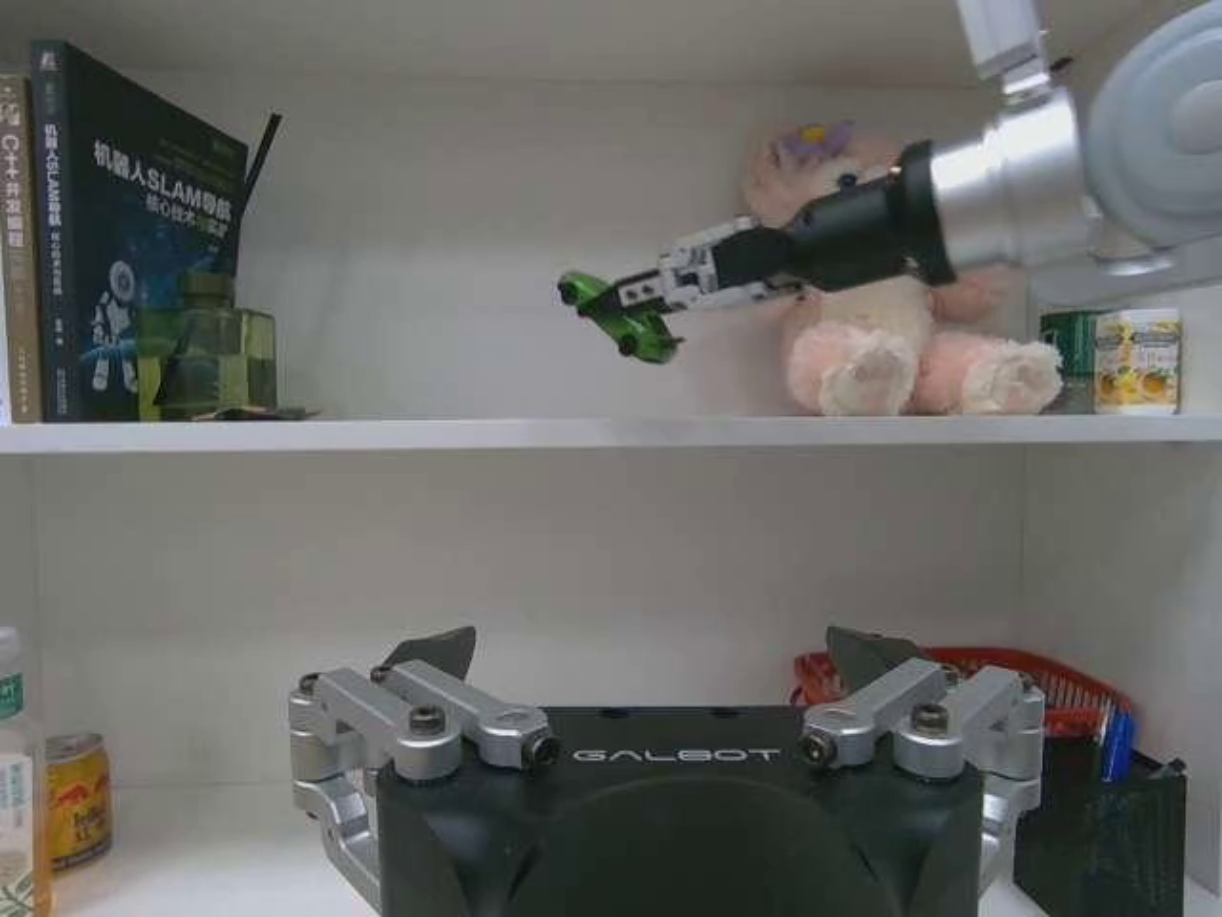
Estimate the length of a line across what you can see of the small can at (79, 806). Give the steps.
Physical span ≈ 9.6 cm
Opposite edges: (78, 734), (80, 862)
Apparent span = √((80 − 78)² + (862 − 734)²) = 128 px
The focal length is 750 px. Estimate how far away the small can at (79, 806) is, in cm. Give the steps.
Depth = focal length × physical span / apparent span = 750 × 9.6 / 128 = 56.2 cm
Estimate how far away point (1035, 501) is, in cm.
73.9
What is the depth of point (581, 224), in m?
0.711
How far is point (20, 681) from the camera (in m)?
0.521
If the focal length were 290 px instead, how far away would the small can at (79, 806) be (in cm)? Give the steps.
Depth = focal length × physical span / apparent span = 290 × 9.6 / 128 = 21.8 cm
